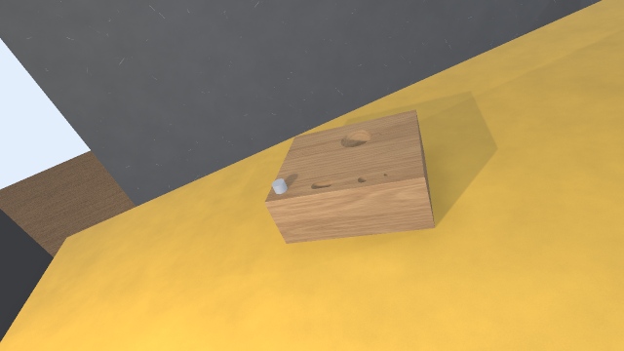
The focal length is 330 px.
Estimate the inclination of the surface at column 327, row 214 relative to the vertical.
0 degrees

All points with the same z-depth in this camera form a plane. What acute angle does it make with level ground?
59 degrees

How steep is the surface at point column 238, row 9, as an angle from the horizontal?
90 degrees

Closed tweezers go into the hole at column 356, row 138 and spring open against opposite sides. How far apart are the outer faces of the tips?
36 mm

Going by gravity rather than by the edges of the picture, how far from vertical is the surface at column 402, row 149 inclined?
90 degrees

